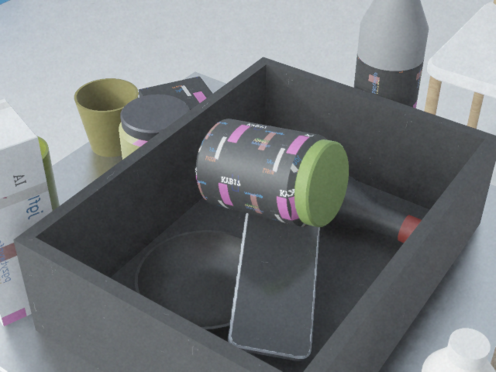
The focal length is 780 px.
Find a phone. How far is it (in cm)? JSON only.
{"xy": [275, 289], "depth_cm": 74.9}
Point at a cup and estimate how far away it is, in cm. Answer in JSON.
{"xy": [104, 121], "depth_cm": 94.5}
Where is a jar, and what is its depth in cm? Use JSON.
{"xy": [273, 172], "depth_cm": 71.8}
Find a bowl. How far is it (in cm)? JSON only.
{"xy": [193, 277], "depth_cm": 81.5}
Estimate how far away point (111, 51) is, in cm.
272.7
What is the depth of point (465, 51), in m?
1.791
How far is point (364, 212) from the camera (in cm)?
83.9
